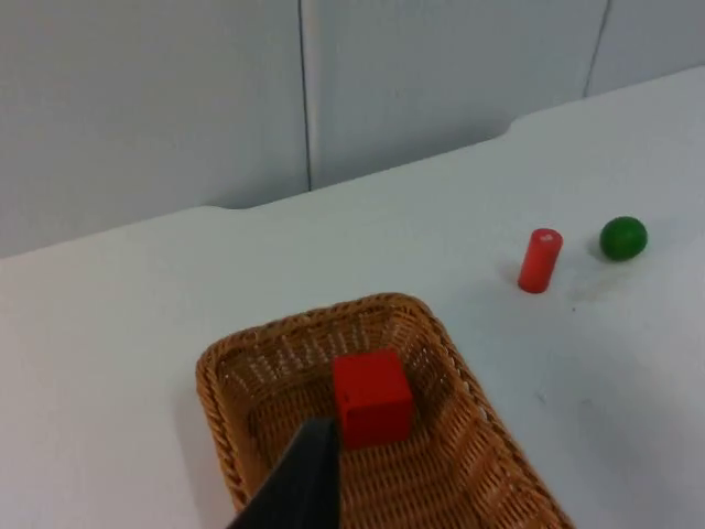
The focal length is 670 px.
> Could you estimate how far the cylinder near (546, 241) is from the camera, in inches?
about 24.0 in
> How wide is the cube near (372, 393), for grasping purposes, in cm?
about 5.3 cm
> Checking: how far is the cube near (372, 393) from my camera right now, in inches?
about 18.8 in
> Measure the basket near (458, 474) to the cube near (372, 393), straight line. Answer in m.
about 0.087 m
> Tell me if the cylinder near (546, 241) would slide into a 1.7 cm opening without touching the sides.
no
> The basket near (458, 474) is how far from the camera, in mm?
about 489 mm
